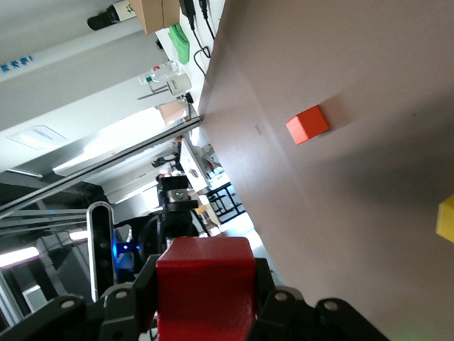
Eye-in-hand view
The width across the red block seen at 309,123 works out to 5 centimetres.
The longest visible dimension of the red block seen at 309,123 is 7 centimetres.
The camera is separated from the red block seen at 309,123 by 49 centimetres.
